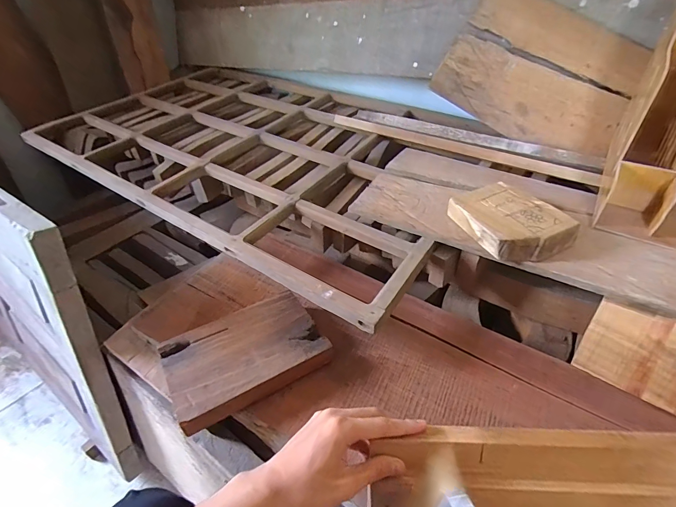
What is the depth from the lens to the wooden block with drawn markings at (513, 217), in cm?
59.7
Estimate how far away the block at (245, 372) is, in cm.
54.0
